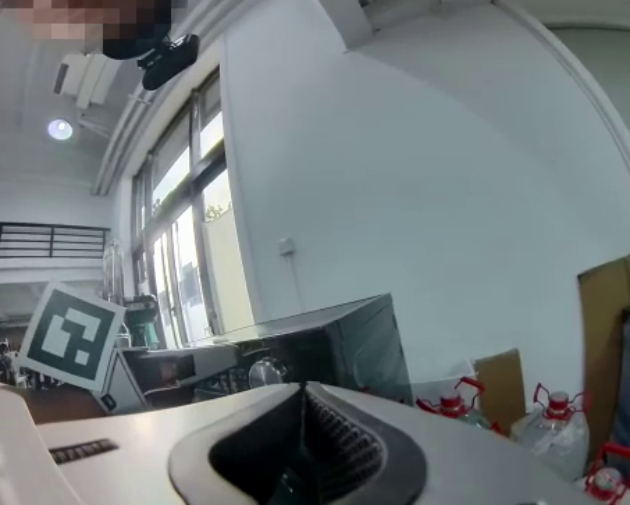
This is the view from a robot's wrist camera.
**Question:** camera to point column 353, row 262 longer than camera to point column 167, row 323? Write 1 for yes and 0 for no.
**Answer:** 0

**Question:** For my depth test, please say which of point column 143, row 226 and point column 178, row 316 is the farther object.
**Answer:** point column 143, row 226

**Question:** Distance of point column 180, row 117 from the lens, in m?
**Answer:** 2.98

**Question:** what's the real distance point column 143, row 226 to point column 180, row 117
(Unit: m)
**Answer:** 1.95

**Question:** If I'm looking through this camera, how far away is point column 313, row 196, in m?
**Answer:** 1.16

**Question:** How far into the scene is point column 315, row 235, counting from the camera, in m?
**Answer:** 1.13

